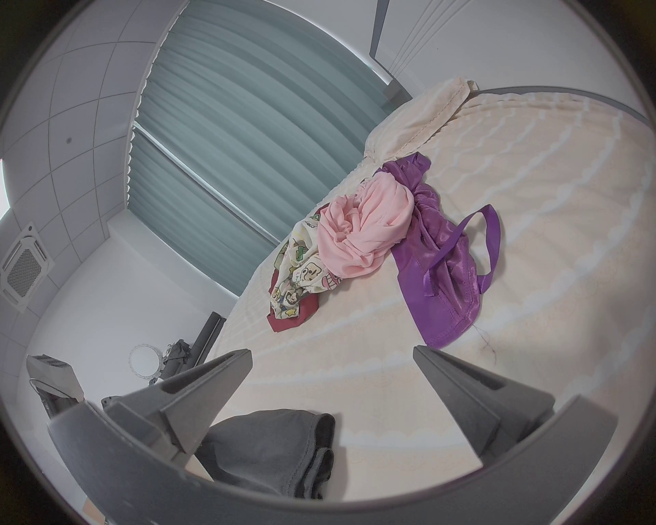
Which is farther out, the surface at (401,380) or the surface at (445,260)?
surface at (445,260)

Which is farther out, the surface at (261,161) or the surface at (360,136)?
surface at (261,161)

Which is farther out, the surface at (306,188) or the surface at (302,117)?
surface at (306,188)

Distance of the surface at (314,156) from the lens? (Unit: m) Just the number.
1.35

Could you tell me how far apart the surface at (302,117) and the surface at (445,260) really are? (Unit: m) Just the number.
1.55

